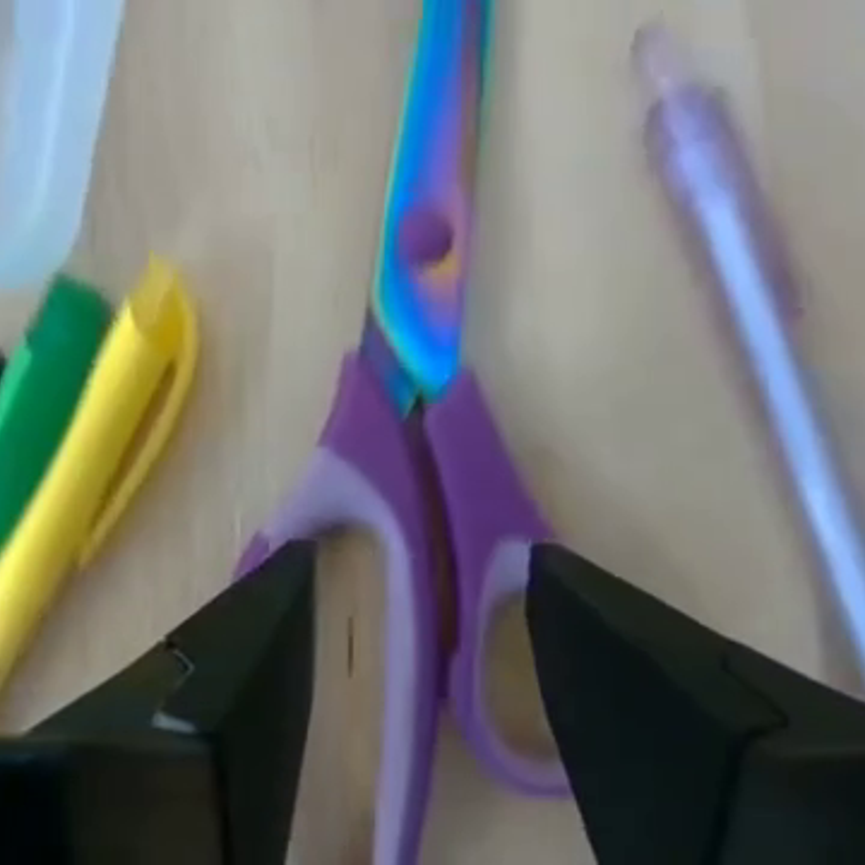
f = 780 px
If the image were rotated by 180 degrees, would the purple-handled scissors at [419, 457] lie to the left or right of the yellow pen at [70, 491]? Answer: left
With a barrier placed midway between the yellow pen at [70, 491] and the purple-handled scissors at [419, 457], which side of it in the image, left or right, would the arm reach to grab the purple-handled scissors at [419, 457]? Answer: right
